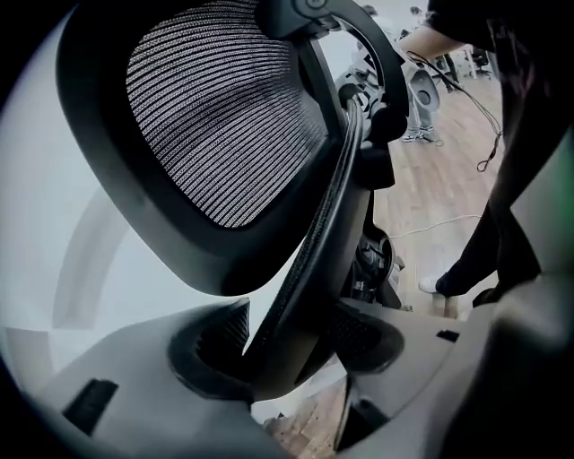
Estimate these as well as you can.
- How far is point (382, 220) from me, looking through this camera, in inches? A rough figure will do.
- approx. 40 in
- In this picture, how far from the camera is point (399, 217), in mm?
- approx. 932 mm
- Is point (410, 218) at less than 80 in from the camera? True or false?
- true
